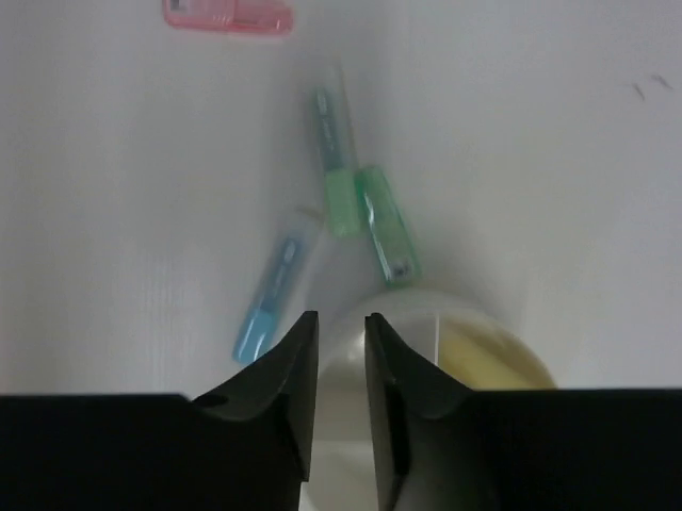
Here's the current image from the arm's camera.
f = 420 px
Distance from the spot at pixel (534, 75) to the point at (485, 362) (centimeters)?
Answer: 20.2
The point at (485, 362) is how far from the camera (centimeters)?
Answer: 23.5
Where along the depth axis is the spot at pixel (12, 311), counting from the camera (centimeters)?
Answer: 30.4
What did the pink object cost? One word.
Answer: Unknown
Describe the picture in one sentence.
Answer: A black gripper is over a white surface with small pink, green and blue objects and a round white container with something yellow in it.
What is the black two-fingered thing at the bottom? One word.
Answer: Gripper
